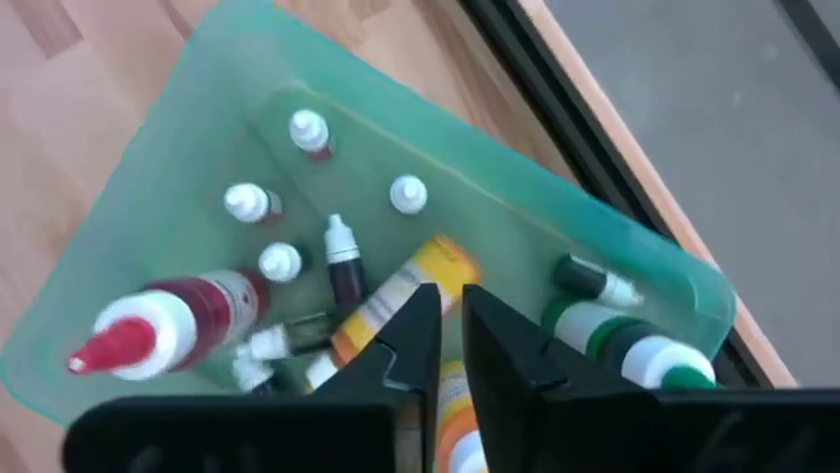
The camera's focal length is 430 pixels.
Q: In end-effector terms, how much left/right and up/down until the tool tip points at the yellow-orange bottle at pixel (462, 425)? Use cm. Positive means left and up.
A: -0.7, -7.4
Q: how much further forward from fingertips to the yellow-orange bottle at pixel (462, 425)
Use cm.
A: 3.5
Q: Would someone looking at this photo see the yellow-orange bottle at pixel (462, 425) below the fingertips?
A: yes
